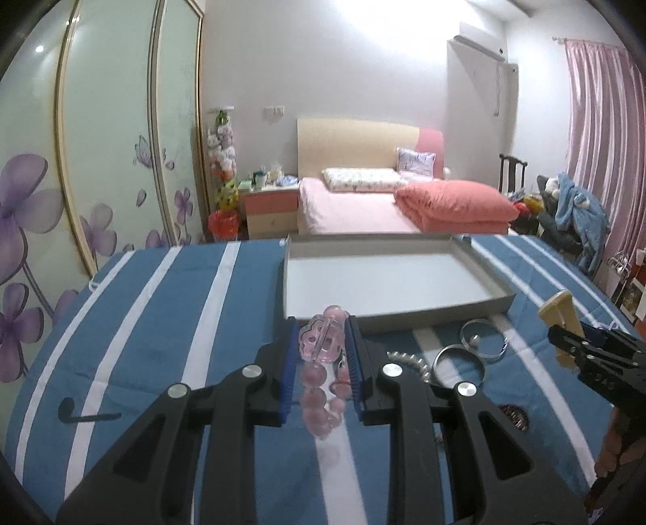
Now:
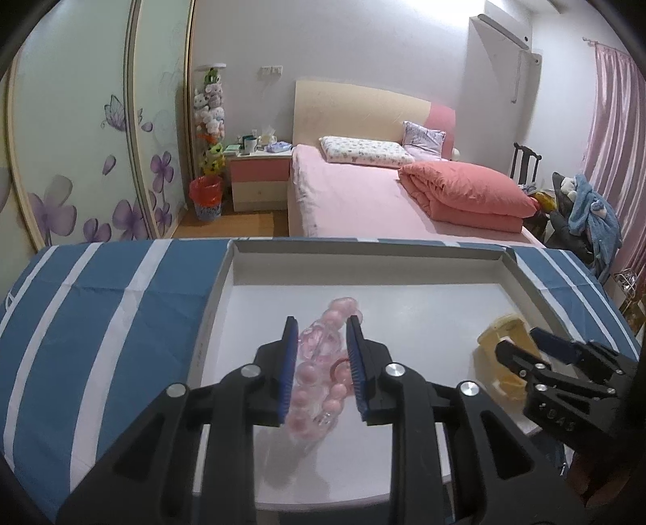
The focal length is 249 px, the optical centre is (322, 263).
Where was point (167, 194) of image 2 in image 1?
[189, 226]
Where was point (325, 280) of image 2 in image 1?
[340, 255]
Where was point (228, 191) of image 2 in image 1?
[242, 223]
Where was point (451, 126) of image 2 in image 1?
[440, 147]
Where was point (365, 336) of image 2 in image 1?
[363, 276]
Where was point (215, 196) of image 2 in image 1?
[232, 228]
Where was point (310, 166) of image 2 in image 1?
[316, 196]
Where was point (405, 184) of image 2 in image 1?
[400, 205]
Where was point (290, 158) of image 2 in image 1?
[297, 190]
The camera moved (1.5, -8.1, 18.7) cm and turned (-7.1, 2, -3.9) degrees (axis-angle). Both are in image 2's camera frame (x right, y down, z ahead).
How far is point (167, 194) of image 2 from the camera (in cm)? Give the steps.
In image 1: (189, 226)
Lens distortion: too large to triangulate
Depth ~ 142.5 cm
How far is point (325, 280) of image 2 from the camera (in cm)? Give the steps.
In image 1: (340, 255)
Lens distortion: small
Without the rotation = (340, 255) rotated by (7.1, -2, 3.9) degrees = (333, 225)
Disparity in y = 225 - 280 = -55 px
Pixels from centre = 225 - 263 = -38 px
Depth = (focal length * move down - pixels from centre * move ahead) / disparity = (249 * (-8.1) - (-38) * 18.7) / (-55) = (-2016.9 - (-710.6)) / (-55) = -1306.3 / (-55) = 23.8 cm
